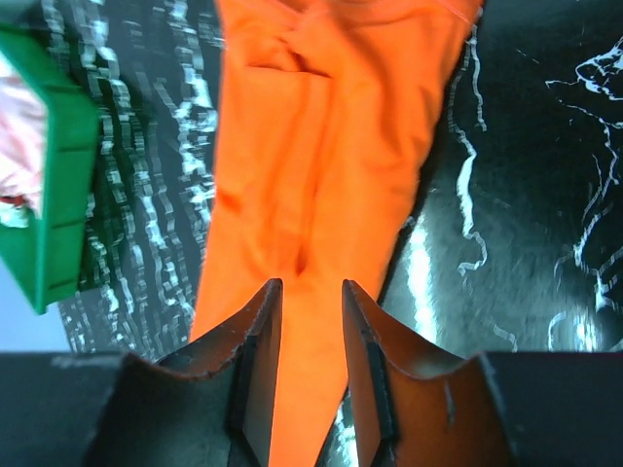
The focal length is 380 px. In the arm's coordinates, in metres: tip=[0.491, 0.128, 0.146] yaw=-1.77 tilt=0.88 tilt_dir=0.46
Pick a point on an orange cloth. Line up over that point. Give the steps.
Orange cloth: at (332, 94)
Where the gripper would land: (429, 232)
Gap right in the picture ~ -0.062 m
Gap up in the picture ~ 0.090 m
Picture right, in the arm's axes = (cos(yaw), sin(yaw)) = (cos(-1.77), sin(-1.77)) = (-0.198, -0.980)
Picture up, in the arm's axes = (-sin(yaw), cos(yaw)) = (0.980, -0.198)
Move = gap right * picture right + gap up * picture up = -0.062 * (-0.198, -0.980) + 0.090 * (0.980, -0.198) = (0.100, 0.043) m
New position = tip + move = (0.491, 0.128) + (0.100, 0.043) = (0.591, 0.171) m
Distance to move = sqrt(0.100**2 + 0.043**2) = 0.109 m
Lined up before moving (within 0.02 m)? 0.109 >= 0.02, so no
